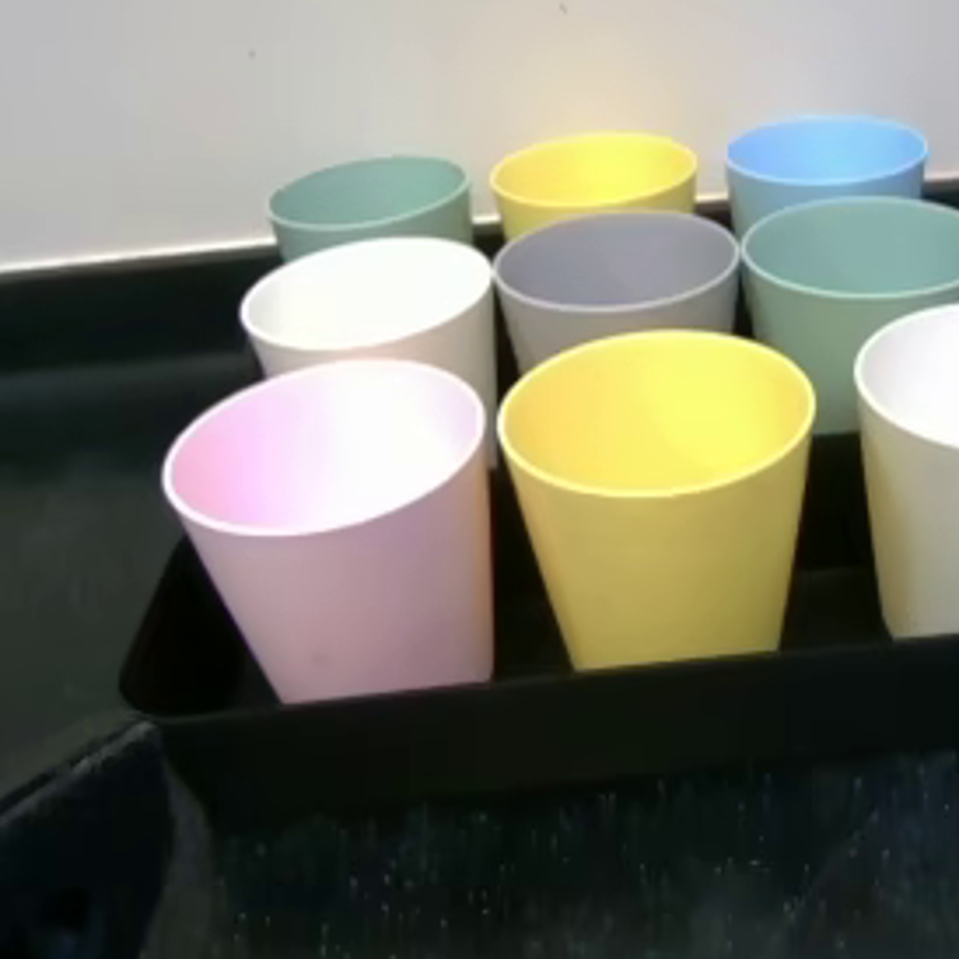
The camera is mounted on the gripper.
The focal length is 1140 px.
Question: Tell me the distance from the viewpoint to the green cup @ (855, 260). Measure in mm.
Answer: 380 mm

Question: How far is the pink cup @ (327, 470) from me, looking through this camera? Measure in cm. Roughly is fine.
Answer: 29 cm

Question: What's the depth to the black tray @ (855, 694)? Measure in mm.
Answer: 272 mm

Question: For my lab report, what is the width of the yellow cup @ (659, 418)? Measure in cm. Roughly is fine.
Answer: 6 cm

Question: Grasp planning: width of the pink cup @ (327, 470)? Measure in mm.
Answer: 64 mm

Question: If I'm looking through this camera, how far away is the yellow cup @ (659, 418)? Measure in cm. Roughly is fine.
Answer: 30 cm

